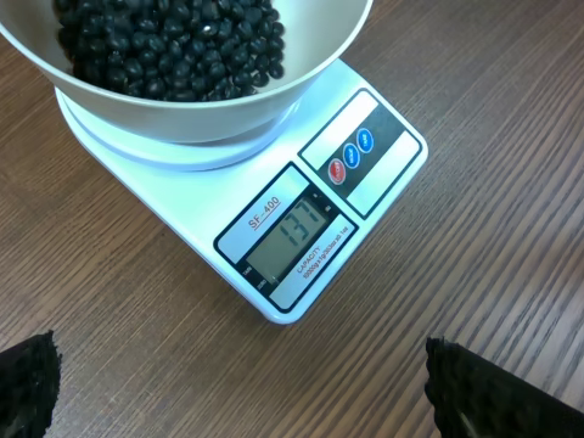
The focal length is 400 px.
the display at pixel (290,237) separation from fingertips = 12.9 centimeters
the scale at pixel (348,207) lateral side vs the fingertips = right
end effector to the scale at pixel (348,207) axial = 14.1 centimeters
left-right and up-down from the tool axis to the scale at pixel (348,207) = right by 5.7 centimeters, down by 2.3 centimeters
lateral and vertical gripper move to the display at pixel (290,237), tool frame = right by 2.2 centimeters, down by 3.4 centimeters
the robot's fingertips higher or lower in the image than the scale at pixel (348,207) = lower
